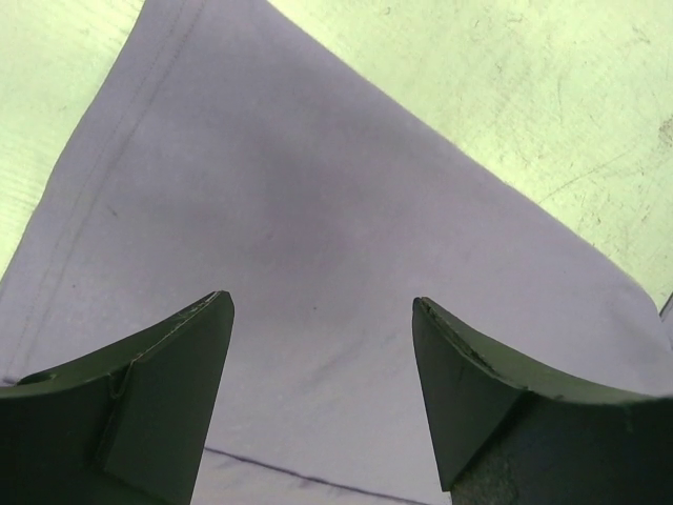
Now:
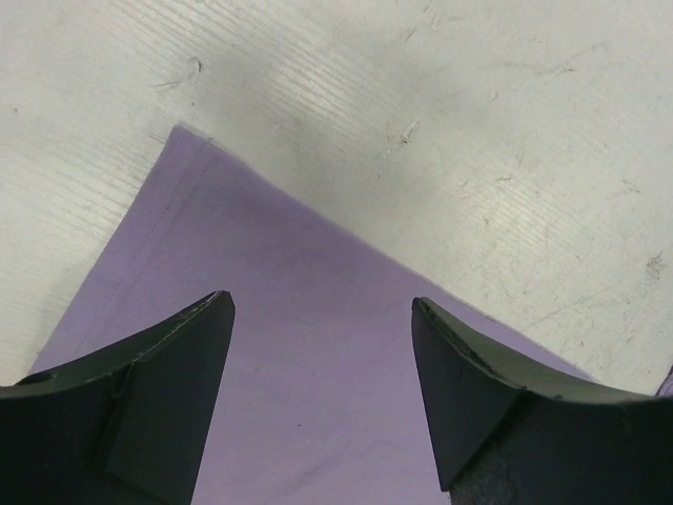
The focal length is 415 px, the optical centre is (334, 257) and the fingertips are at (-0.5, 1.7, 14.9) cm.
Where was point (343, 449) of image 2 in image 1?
[363, 337]
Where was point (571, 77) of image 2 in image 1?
out of view
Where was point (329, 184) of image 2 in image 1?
[340, 17]
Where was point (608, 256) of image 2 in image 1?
[621, 117]
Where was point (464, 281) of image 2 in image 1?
[479, 139]
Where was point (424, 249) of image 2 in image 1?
[438, 100]
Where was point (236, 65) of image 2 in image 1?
out of view
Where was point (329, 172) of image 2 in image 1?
[338, 2]
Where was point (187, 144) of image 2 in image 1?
out of view
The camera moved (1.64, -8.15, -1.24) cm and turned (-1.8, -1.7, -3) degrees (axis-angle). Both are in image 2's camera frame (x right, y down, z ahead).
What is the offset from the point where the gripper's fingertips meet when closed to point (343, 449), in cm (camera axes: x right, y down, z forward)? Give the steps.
In image 1: (363, 337)
Lens distortion: small
With the camera's turn undone = (363, 337) rotated by (1.8, 1.7, 3) degrees = (371, 325)
Disparity in y = 325 - 449 = -124 px
Pixels from centre = 325 - 257 = 68 px
Depth = (focal length * move down - pixels from centre * move ahead) / disparity = (415 * (-8.15) - 68 * (-1.24)) / (-124) = (-3382.25 - (-84.32)) / (-124) = -3297.93 / (-124) = 26.6 cm
Right of the camera = (x - centre x) * depth / focal length = (343 - 334) * 26.6 / 415 = 0.6 cm
Down from the camera = (y - centre y) * depth / focal length = (449 - 257) * 26.6 / 415 = 12.3 cm
Offset = (right, down, depth) - fingertips = (0.6, 12.3, 26.6) - (-0.5, 1.7, 14.9) = (1.1, 10.6, 11.7) cm
Between the fingers? no
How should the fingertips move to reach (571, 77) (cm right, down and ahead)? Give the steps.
In image 1: out of view, so can't triangulate
Depth by eye: about 19.9 cm
Right of the camera: about 11.5 cm
Down from the camera: about -8.8 cm
Offset = (right, down, depth) - fingertips = (11.5, -8.8, 19.9) - (-0.5, 1.7, 14.9) = (12.0, -10.5, 5.0) cm
Between the fingers? no
